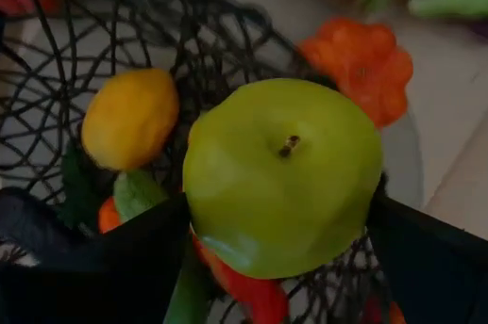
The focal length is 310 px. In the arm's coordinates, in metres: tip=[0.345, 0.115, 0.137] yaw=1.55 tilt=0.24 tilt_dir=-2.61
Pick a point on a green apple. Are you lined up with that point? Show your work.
Green apple: at (281, 174)
Going straight down, the gripper lands at: (283, 210)
Error right in the image ~ 0.000 m
Error up in the image ~ 0.017 m
Image right, in the arm's axes = (cos(yaw), sin(yaw)) = (cos(1.55), sin(1.55)) = (0.021, 1.000)
Image up, in the arm's axes = (-sin(yaw), cos(yaw)) = (-1.000, 0.021)
Move = error right * image right + error up * image up = 0.000 * (0.021, 1.000) + 0.017 * (-1.000, 0.021) = (-0.017, 0.000) m
New position = tip + move = (0.345, 0.115) + (-0.017, 0.000) = (0.328, 0.115) m
Length of the move = sqrt((-0.017)**2 + 0.000**2) = 0.017 m
Lined up (within 0.02 m)? 0.017 < 0.02, so yes
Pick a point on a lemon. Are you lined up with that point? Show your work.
Lemon: at (128, 118)
Going straight down, the gripper lands at: (283, 210)
Error right in the image ~ -0.105 m
Error up in the image ~ 0.032 m
Image right, in the arm's axes = (cos(yaw), sin(yaw)) = (cos(1.55), sin(1.55)) = (0.021, 1.000)
Image up, in the arm's axes = (-sin(yaw), cos(yaw)) = (-1.000, 0.021)
Move = error right * image right + error up * image up = -0.105 * (0.021, 1.000) + 0.032 * (-1.000, 0.021) = (-0.034, -0.104) m
New position = tip + move = (0.345, 0.115) + (-0.034, -0.104) = (0.311, 0.011) m
Length of the move = sqrt((-0.034)**2 + (-0.104)**2) = 0.109 m
Lined up (within 0.02 m)? 0.109 >= 0.02, so no
